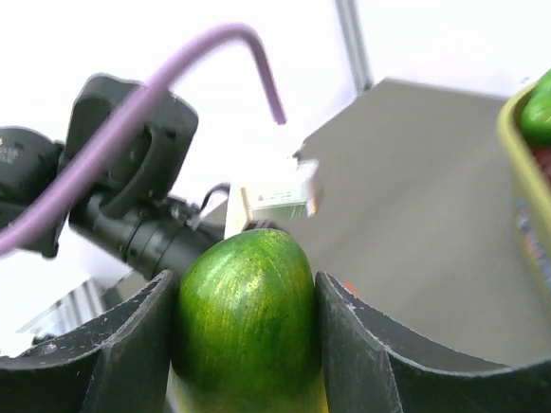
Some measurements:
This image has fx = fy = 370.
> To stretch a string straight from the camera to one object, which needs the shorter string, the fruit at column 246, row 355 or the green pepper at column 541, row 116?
the fruit
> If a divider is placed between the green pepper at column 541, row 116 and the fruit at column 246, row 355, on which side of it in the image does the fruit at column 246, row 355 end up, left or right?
left
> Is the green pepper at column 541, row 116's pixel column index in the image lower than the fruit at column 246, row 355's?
no
